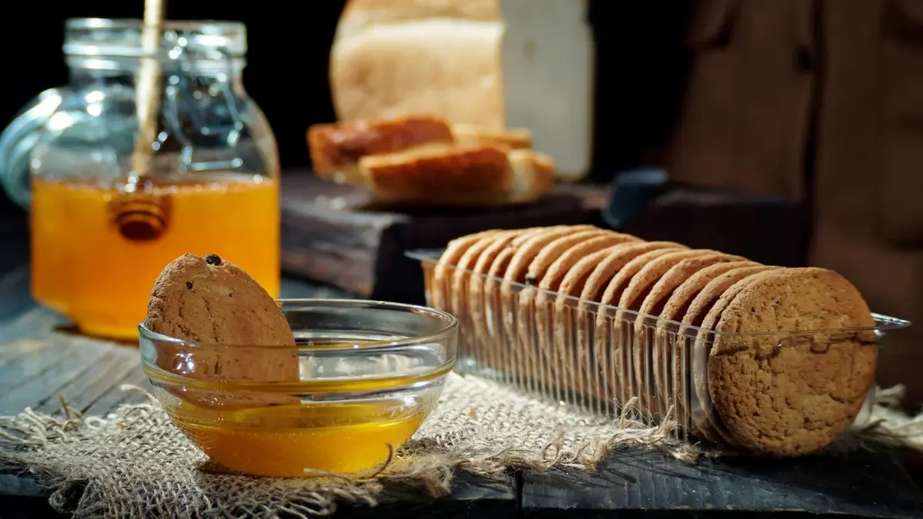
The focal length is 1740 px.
the glass bowl at pixel (308, 388) size along longest axis ... 0.097m
estimated 3D distance, the clear plastic packaging at pixel (606, 350) to the wooden cutting board at pixel (387, 234) ... 0.225m
range to the glass bowl at pixel (308, 388) ... 0.565m
